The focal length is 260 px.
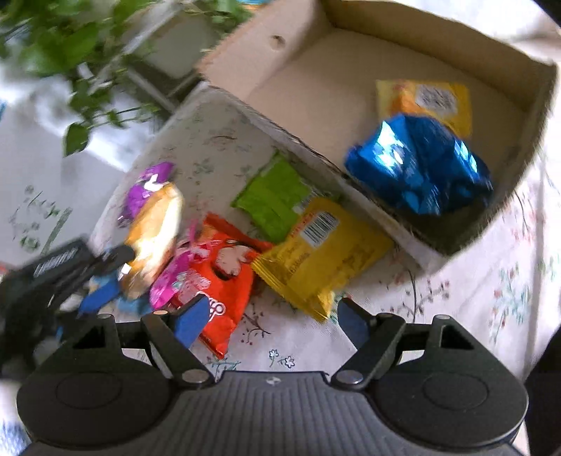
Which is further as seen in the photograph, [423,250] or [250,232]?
[250,232]

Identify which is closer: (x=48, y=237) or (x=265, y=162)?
(x=265, y=162)

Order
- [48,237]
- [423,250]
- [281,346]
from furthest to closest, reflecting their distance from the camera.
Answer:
1. [48,237]
2. [281,346]
3. [423,250]

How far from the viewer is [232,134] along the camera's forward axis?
297 millimetres

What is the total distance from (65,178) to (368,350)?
1.689 ft

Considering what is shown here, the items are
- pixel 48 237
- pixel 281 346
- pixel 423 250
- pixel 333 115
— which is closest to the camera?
pixel 423 250

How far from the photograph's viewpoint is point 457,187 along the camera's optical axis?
102 millimetres

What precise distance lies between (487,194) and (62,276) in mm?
230

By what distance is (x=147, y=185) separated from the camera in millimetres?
306

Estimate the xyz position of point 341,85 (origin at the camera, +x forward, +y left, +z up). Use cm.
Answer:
(22.7, -7.0, 15.7)

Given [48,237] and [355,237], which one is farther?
[48,237]

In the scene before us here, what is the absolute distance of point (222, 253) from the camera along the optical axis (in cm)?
21.2

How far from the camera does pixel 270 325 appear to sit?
203 millimetres

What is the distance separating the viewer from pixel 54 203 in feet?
1.257

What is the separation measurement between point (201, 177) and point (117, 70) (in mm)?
221

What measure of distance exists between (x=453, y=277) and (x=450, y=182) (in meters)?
0.083

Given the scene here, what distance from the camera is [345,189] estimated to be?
0.171 metres

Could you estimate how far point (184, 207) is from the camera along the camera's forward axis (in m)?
0.295

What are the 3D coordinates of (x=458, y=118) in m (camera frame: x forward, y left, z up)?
(0.151, -0.148, 0.097)

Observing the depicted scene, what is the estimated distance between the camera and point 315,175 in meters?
0.218

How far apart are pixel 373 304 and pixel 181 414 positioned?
0.160m

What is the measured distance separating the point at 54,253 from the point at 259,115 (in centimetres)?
17.8

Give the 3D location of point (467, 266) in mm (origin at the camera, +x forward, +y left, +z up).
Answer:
(149, -141, -19)
